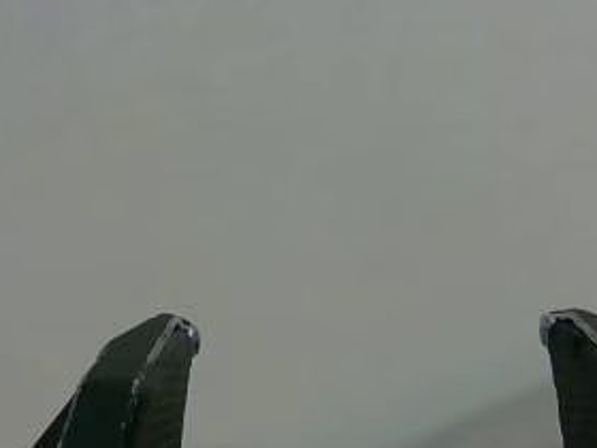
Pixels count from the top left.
Q: If I'm looking through this camera, how far away is pixel <423, 67> in meters? Tell me briefly.
A: Somewhere near 0.345 m.
Q: Judging from the image, how far is pixel <568, 218> from pixel <50, 24> in meters? Tell me briefly.
A: Best guess: 0.233 m.
Q: I need the actual distance from pixel <423, 67> to pixel <474, 60>, not the on-screen one. Give it in meters. Tell me briefly.
A: approx 0.020 m
Q: I'd like to know which is nearer the camera: pixel <50, 24> or pixel <457, 382>. Tell me briefly.
A: Looks like pixel <457, 382>.
Q: Pixel <374, 3> or pixel <568, 218>: which one is nearer the camera? Tell me briefly.
A: Pixel <568, 218>, by the look of it.
Q: Distance of pixel <429, 45> relative to pixel <374, 3> in meters? Tell me briefly.
A: The distance is about 0.032 m.
Q: what is distance of pixel <474, 60> to the camera
Give it in meters. Tell me briefly.
A: The camera is 0.343 m from pixel <474, 60>.
Q: Does the gap between the lens and pixel <429, 45> exceed 0.5 m?
A: nope
